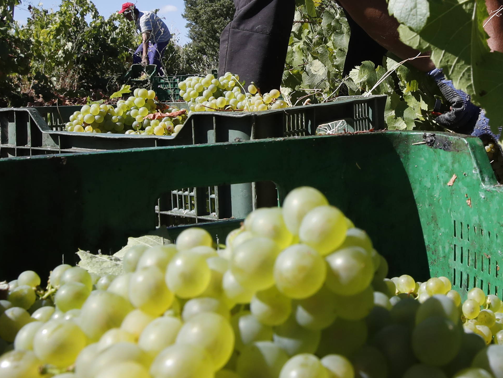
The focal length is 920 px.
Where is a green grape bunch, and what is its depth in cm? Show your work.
Pixel: (128, 116)
Edge pixels: (69, 117), (185, 114)
Size in the image = √((185 - 69)² + (117 - 114)²) = 116 px
True size ≈ 18.9 cm
Distance from the camera = focal length × true size / size in the image = 920 × 18.9 / 116 = 149.9 cm
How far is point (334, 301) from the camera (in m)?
0.595
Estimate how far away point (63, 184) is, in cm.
88.6
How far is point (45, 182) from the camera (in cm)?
87.2
